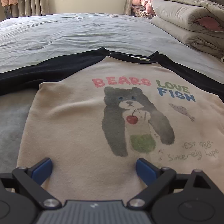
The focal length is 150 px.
Question: Quick one: the grey bed sheet near 37,36 or the cream shirt near 76,124, which is farther out from the camera? Answer in a sentence.
Answer: The grey bed sheet sits farther back.

Question: distance from camera to the surface at 58,186? Answer in inches. Tell me briefly.
Answer: 4.7 in.

Question: Compare the depth of the surface at 206,68 and the surface at 114,204. Which is farther? Tell me briefly.
Answer: Farther: the surface at 206,68

